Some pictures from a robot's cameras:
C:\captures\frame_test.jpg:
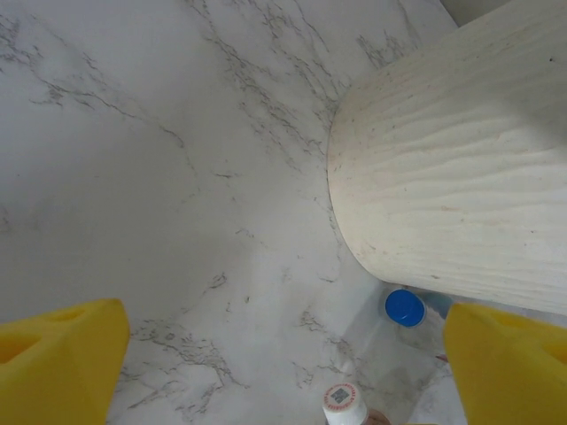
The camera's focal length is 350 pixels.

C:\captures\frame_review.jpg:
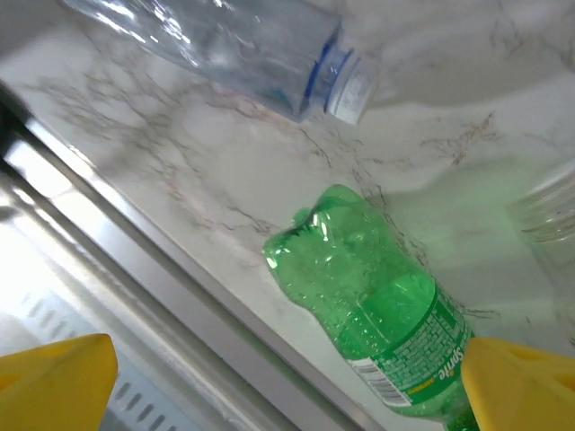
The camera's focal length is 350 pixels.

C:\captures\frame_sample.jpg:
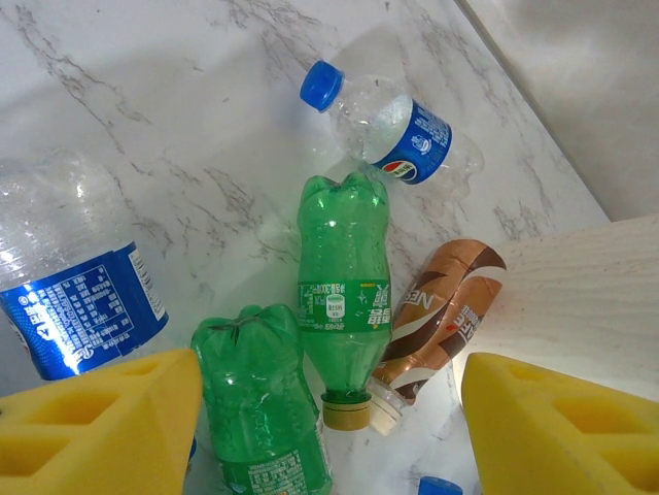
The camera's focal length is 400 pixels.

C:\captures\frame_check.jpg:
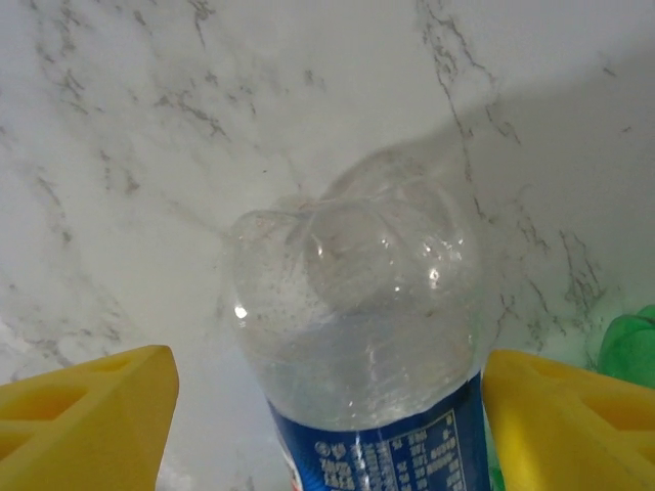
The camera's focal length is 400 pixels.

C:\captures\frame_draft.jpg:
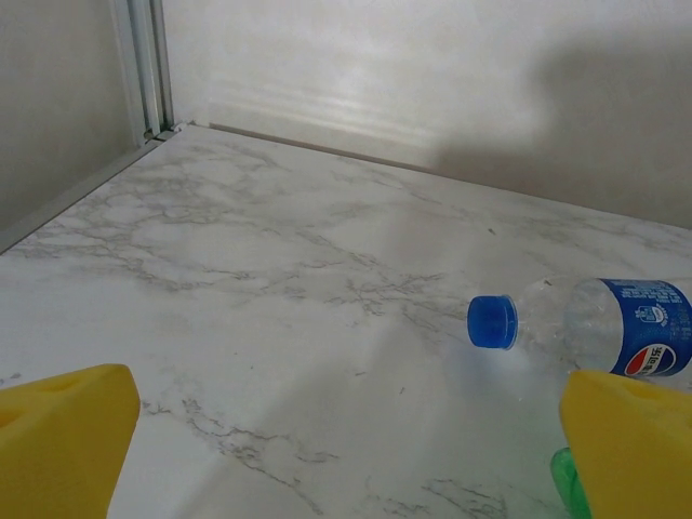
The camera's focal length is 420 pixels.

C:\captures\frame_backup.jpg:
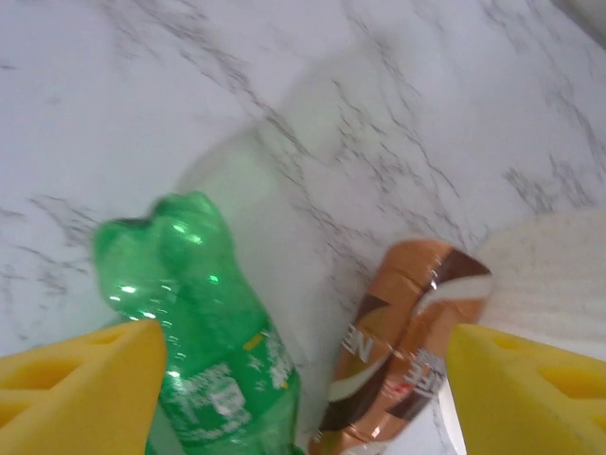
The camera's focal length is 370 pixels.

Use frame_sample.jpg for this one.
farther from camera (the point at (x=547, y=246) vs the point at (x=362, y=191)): point at (x=547, y=246)
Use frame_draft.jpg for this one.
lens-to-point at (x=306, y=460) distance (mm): 194
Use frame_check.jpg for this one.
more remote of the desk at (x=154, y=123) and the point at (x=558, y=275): point at (x=558, y=275)
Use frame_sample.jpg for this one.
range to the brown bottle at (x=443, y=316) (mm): 296
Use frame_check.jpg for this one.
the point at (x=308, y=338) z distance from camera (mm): 132
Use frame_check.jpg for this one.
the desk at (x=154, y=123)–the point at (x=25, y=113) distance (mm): 33
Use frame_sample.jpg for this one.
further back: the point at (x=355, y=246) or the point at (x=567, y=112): point at (x=567, y=112)
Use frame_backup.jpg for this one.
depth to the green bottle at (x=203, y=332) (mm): 149
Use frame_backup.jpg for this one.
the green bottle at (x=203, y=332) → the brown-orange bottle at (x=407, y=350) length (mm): 101
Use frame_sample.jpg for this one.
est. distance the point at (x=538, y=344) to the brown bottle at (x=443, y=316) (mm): 76
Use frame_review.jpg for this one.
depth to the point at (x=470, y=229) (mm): 201
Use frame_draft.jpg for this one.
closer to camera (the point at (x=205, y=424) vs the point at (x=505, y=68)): point at (x=205, y=424)
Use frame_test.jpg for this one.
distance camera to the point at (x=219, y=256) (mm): 231
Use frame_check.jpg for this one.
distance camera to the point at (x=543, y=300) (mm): 163
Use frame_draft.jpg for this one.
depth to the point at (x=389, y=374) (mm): 239
